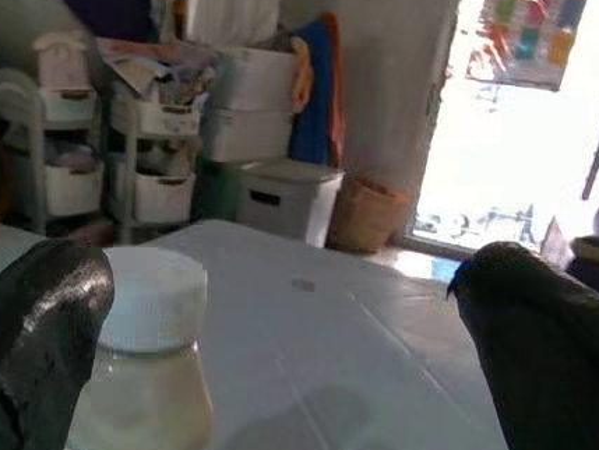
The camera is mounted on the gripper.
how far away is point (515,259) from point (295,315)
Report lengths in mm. Roughly 398 millimetres.
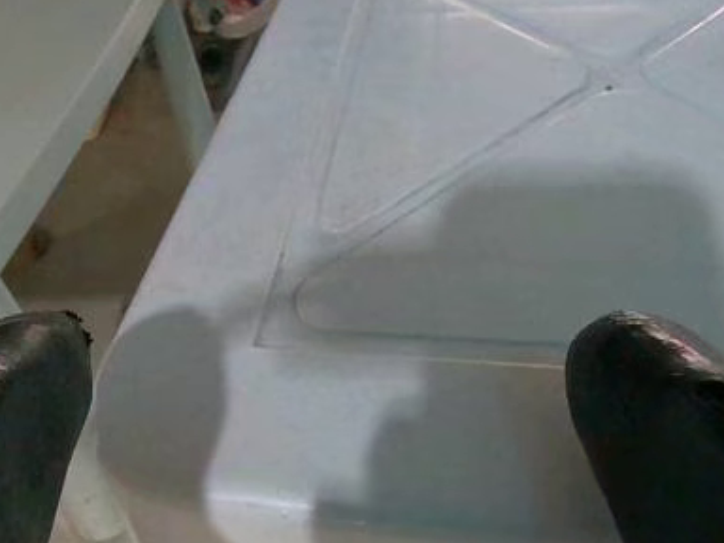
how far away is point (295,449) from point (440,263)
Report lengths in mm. Roughly 47 millimetres.
